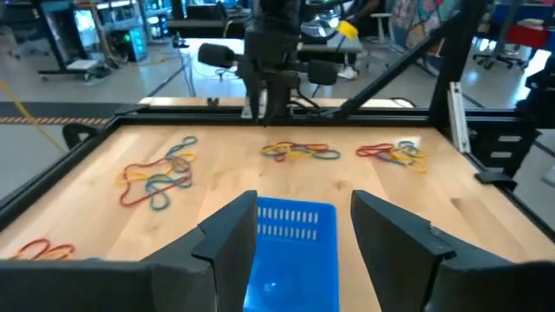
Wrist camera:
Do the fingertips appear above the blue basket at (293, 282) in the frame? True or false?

true

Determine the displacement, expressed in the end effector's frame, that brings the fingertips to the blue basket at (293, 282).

right: 4 millimeters, down: 177 millimeters, forward: 145 millimeters

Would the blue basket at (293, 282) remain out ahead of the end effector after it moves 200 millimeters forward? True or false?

false

